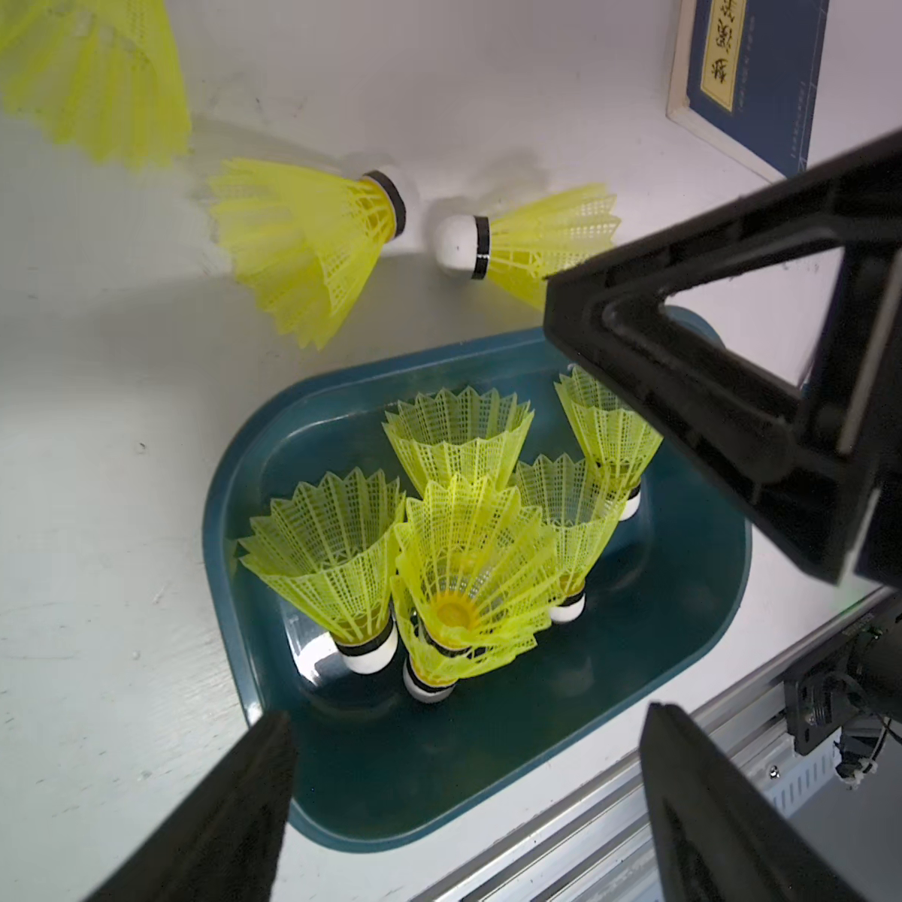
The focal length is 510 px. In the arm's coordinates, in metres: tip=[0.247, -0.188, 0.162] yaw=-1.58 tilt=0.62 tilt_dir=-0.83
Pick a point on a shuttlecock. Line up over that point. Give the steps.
Shuttlecock: at (342, 593)
Where the gripper would land: (352, 583)
Error right in the image ≈ -0.003 m
Error up in the image ≈ -0.004 m
Image right, in the arm's axes = (cos(yaw), sin(yaw)) = (cos(-1.58), sin(-1.58)) = (-0.009, -1.000)
Image up, in the arm's axes = (-sin(yaw), cos(yaw)) = (1.000, -0.009)
Move = error right × image right + error up × image up = -0.003 × (-0.009, -1.000) + (-0.004) × (1.000, -0.009) = (-0.004, 0.003) m
Target = tip + move = (0.247, -0.188) + (-0.004, 0.003) = (0.243, -0.185) m
Distance to move = √((-0.004)² + 0.003²) = 0.005 m
Lined up before the move (within 0.02 m)? 0.005 < 0.02, so yes
